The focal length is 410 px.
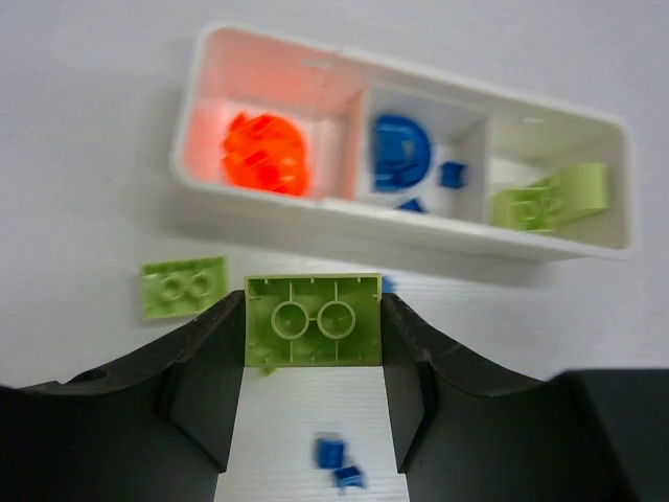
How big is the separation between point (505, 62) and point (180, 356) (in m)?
0.35

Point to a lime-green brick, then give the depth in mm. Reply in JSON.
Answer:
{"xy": [314, 318], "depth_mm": 148}

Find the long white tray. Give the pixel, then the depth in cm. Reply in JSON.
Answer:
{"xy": [439, 232], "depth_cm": 23.6}

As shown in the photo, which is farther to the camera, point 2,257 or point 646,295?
point 646,295

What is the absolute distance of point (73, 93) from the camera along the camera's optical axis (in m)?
0.26

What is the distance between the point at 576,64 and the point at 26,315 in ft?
1.47

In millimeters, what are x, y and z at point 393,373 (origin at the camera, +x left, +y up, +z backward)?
(-17, -36, -126)

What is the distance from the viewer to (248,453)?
0.789 feet

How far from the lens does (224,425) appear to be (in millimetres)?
115

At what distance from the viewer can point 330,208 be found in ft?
0.70

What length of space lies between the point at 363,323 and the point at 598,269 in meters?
0.26

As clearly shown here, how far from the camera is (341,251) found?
0.902ft

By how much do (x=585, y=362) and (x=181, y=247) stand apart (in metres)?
0.30

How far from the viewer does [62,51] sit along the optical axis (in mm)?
260

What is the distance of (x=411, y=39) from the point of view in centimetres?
31.9

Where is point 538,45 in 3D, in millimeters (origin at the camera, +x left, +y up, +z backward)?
(-172, 180, -345)

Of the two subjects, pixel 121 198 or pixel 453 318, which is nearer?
pixel 121 198

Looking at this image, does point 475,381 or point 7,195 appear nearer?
point 475,381

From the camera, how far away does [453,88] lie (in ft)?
0.81
